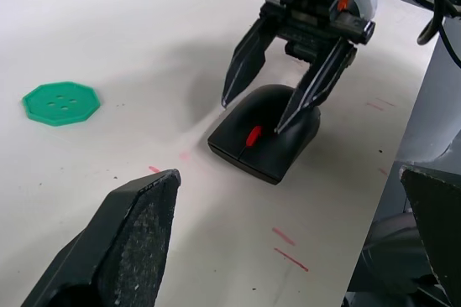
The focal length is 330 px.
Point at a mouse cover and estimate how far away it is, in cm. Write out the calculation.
Pixel: (268, 142)
Edge pixels: (235, 106), (298, 155)
Apparent size = sqrt((298 - 235)^2 + (155 - 106)^2) = 80 px
Physical size: about 6.1 cm
Distance = focal length * physical size / apparent size = 330 * 6.1 / 80 = 25.2 cm
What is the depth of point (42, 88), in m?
0.227
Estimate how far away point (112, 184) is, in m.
0.188
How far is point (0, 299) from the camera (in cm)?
13.3
